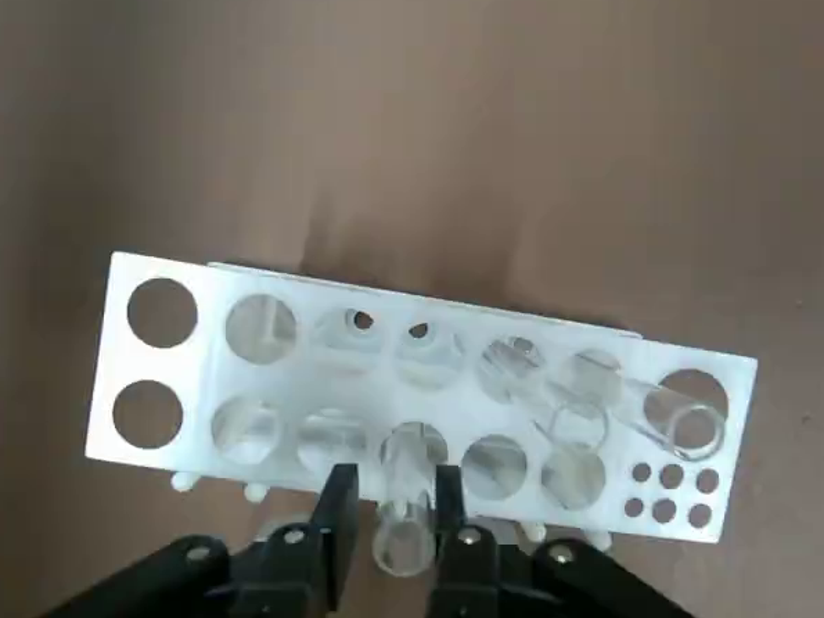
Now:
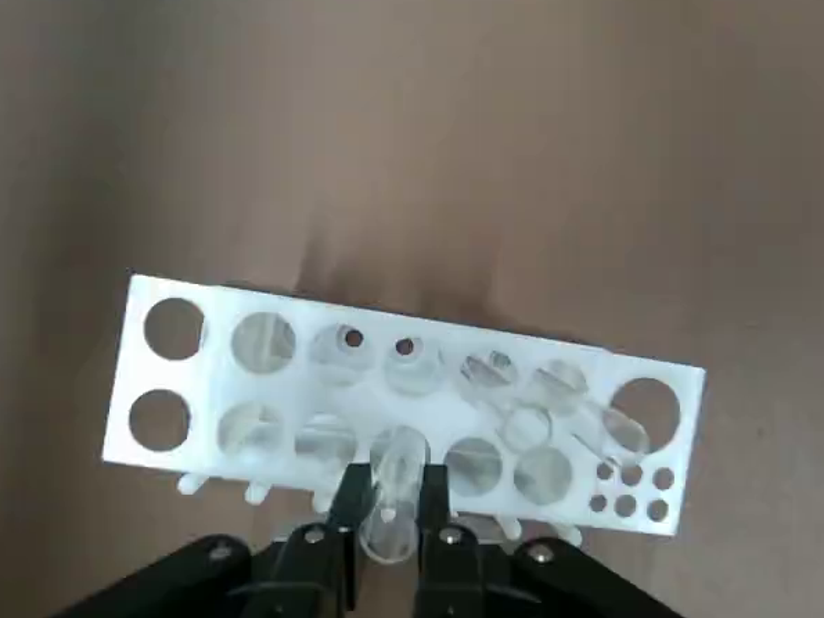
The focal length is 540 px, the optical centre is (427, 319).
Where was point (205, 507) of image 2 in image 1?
[200, 508]
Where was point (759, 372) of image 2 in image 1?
[806, 360]
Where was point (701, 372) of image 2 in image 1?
[752, 363]
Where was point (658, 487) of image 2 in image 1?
[701, 490]
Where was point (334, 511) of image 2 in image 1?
on the gripper
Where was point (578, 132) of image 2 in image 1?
[608, 95]
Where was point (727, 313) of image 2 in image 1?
[772, 296]
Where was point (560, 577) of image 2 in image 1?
on the gripper
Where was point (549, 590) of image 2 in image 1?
on the gripper
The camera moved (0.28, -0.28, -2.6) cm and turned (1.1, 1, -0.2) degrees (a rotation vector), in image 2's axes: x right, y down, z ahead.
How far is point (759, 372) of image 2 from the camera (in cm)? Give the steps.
Match in image 1: (806, 360)
Lens distortion: small
Without the rotation = (806, 360) rotated by (-1.1, -1, 0.2) degrees = (793, 371)
Disparity in x = 793 - 759 = 34 px
Pixels from centre = 793 - 427 = 366 px
Depth = (focal length × move right - pixels from centre × move ahead) / disparity = (540 × 0.28 - 366 × (-2.6)) / 34 = (151.2 - (-951.6)) / 34 = 1102.8 / 34 = 32.4 cm
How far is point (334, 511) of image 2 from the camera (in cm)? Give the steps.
Match in image 1: it moves with the camera, so can't triangulate
Depth ≈ 12.3 cm
